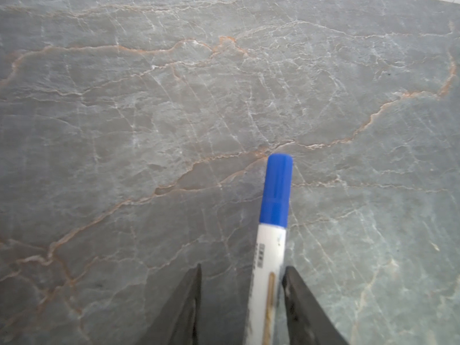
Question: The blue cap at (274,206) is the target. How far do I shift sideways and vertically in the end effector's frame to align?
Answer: 1.9 centimeters right, 3.2 centimeters up

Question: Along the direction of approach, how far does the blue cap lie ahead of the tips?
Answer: 1.3 centimeters

